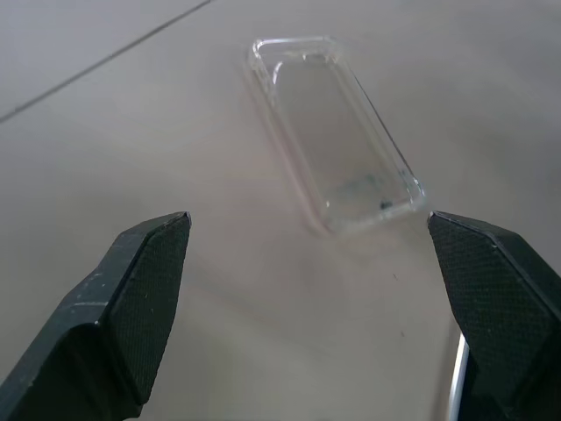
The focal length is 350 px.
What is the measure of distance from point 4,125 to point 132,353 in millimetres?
134

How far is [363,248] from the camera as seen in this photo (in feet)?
0.537

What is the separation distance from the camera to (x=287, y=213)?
161 millimetres

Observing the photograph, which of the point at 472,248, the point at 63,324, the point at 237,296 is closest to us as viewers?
the point at 63,324

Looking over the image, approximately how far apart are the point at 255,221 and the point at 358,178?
6.2 centimetres

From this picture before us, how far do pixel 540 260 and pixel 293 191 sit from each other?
0.367 ft

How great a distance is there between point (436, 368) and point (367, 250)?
58 mm

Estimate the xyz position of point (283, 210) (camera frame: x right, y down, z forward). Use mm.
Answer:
(1, -1, 161)

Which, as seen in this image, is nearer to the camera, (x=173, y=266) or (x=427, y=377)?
(x=173, y=266)

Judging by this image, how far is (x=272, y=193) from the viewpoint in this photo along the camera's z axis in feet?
0.536

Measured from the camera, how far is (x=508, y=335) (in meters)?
0.066

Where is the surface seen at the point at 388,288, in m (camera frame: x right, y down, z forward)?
(0.049, 0.035, 0.157)

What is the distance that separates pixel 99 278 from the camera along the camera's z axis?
0.062 meters

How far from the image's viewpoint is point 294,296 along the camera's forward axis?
0.471ft

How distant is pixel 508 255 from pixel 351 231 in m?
0.100

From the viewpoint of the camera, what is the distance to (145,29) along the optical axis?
18.5 centimetres

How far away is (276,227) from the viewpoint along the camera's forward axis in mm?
156

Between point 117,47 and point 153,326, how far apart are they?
16.1 centimetres

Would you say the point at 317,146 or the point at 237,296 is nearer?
the point at 237,296

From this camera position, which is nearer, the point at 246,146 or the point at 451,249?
the point at 451,249

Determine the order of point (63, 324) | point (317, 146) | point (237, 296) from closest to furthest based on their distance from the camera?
point (63, 324), point (237, 296), point (317, 146)

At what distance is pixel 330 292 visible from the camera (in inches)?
5.89

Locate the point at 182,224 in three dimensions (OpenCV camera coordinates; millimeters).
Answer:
(-26, 3, 94)
